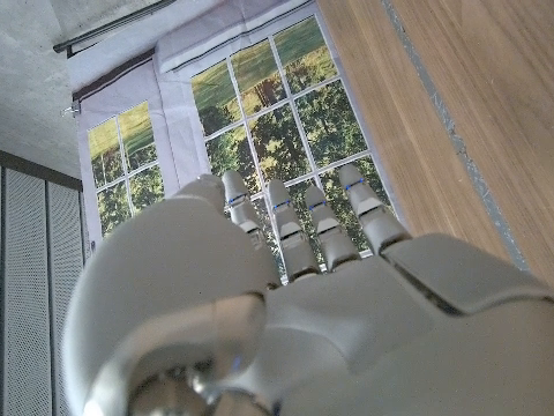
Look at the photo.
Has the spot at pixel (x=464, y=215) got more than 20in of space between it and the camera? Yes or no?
no
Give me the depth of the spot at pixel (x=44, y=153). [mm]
1313mm
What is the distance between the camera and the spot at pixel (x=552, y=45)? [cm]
17.3cm
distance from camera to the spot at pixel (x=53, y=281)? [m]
1.210m
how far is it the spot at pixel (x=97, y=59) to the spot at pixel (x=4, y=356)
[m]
1.095m
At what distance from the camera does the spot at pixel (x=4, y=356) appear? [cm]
98.3cm
